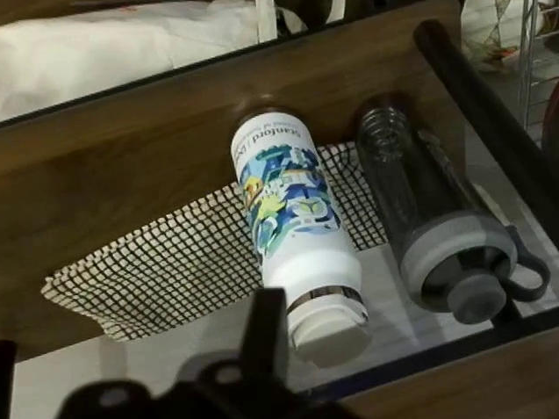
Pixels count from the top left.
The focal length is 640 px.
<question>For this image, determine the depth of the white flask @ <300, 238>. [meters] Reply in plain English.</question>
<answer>The white flask @ <300, 238> is at a depth of 0.484 meters.</answer>
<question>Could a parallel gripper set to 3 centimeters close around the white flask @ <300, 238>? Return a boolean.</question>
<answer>false</answer>
